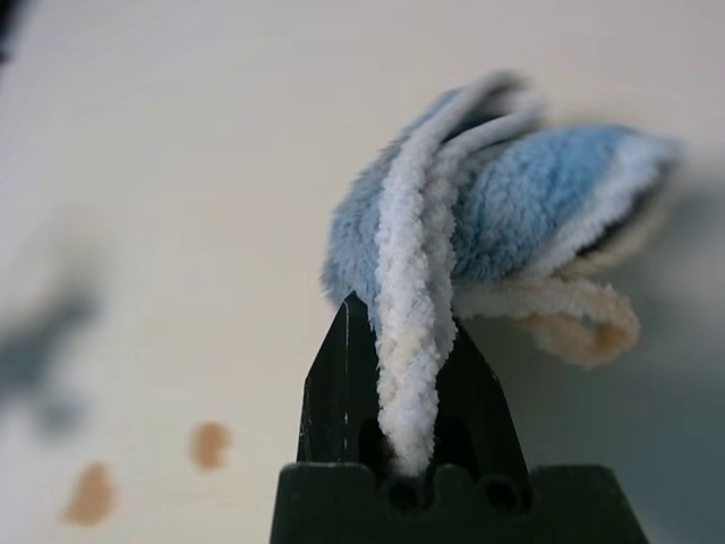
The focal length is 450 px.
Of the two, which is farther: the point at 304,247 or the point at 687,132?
the point at 304,247

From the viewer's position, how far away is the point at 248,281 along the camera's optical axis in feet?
0.880

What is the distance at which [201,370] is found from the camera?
0.884 feet

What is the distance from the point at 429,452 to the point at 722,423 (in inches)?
4.55

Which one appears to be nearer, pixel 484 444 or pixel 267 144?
pixel 484 444

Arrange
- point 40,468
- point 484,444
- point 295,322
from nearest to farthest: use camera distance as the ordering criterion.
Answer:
point 484,444 < point 295,322 < point 40,468

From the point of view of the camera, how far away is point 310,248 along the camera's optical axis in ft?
0.812

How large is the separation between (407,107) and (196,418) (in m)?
0.213

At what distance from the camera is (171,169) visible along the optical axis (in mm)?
355

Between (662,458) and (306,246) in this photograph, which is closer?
(662,458)

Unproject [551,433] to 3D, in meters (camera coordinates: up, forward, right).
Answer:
(-0.058, 0.158, 0.070)

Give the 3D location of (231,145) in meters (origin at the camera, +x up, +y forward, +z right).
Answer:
(0.090, 0.319, -0.089)

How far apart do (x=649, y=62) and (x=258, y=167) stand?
217mm

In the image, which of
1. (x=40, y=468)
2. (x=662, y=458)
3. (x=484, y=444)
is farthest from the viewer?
(x=40, y=468)

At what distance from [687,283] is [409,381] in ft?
0.405

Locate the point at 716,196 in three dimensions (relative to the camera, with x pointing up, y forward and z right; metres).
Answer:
(0.025, 0.150, 0.122)

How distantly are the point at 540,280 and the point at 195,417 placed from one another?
0.704 feet

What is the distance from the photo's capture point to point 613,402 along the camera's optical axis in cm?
15.1

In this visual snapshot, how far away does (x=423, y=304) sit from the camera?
0.292 feet

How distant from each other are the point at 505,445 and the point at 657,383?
0.336ft

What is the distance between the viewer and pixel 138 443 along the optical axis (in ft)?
0.928

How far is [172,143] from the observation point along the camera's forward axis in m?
0.367

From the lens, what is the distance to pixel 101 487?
292mm
